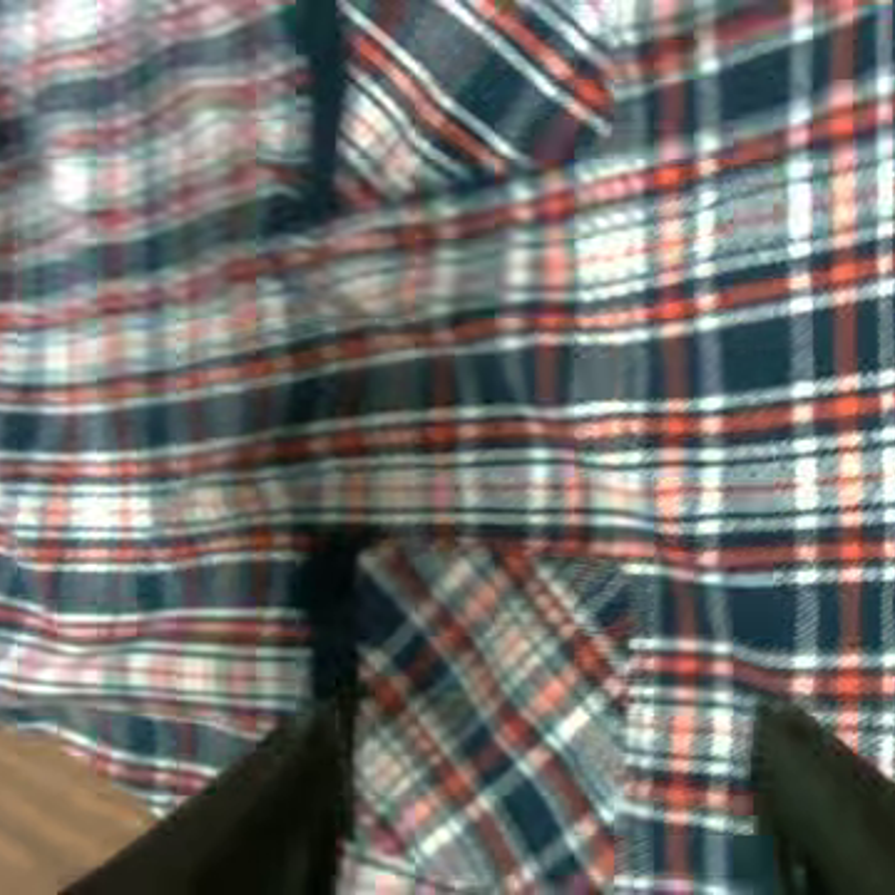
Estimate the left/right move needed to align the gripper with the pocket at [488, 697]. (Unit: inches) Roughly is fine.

1 to the left

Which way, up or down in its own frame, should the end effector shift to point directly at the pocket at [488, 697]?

down

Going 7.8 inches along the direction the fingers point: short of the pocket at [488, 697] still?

no

